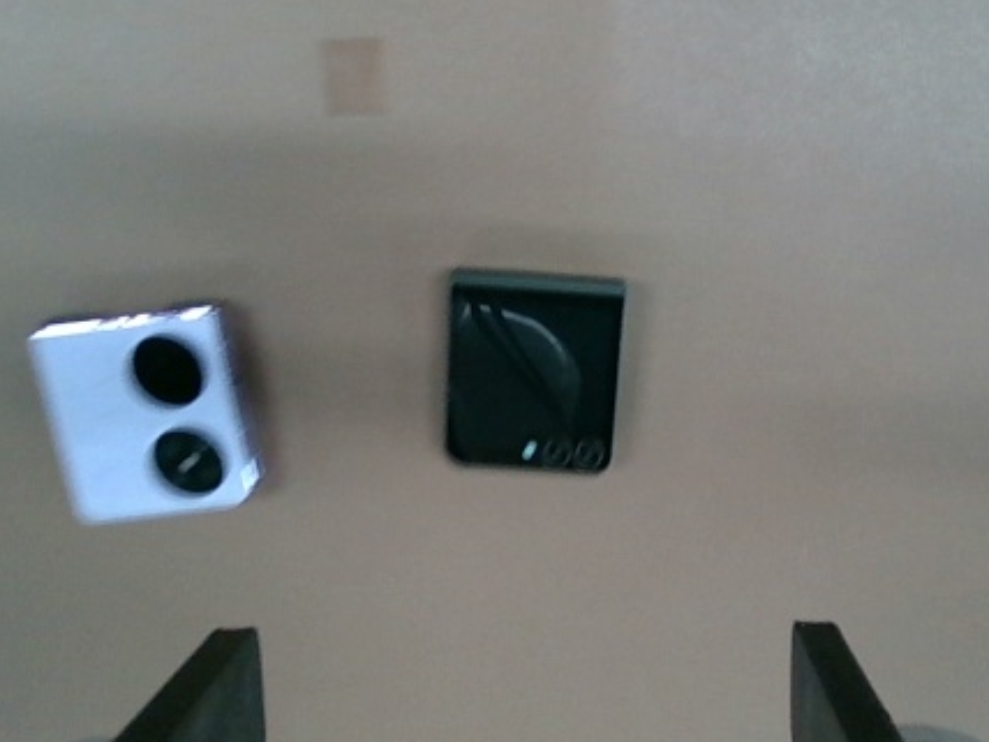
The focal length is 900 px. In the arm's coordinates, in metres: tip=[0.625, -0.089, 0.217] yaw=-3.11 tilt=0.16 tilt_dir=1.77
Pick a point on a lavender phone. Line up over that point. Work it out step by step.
Lavender phone: pixel (149, 410)
Going straight down, the gripper lands at: (547, 330)
Error right in the picture ≈ -0.165 m
Error up in the picture ≈ -0.028 m
Picture right, in the arm's axes = (cos(yaw), sin(yaw)) = (cos(-3.11), sin(-3.11)) = (-1.000, -0.032)
Picture up, in the arm's axes = (-sin(yaw), cos(yaw)) = (0.032, -1.000)
Move = error right × picture right + error up × picture up = -0.165 × (-1.000, -0.032) + (-0.028) × (0.032, -1.000) = (0.164, 0.033) m
Goal = tip + move = (0.625, -0.089) + (0.164, 0.033) = (0.789, -0.056) m
Distance to move = √(0.164² + 0.033²) = 0.167 m
Lined up before the move (within 0.02 m)? 0.167 ≥ 0.02, so no
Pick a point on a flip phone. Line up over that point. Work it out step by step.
Flip phone: pixel (537, 371)
Going straight down, the gripper lands at: (547, 330)
Error right in the picture ≈ -0.006 m
Error up in the picture ≈ -0.018 m
Picture right, in the arm's axes = (cos(yaw), sin(yaw)) = (cos(-3.11), sin(-3.11)) = (-1.000, -0.032)
Picture up, in the arm's axes = (-sin(yaw), cos(yaw)) = (0.032, -1.000)
Move = error right × picture right + error up × picture up = -0.006 × (-1.000, -0.032) + (-0.018) × (0.032, -1.000) = (0.005, 0.018) m
Goal = tip + move = (0.625, -0.089) + (0.005, 0.018) = (0.630, -0.071) m
Distance to move = √(0.005² + 0.018²) = 0.019 m
Lined up before the move (within 0.02 m)? 0.019 < 0.02, so yes
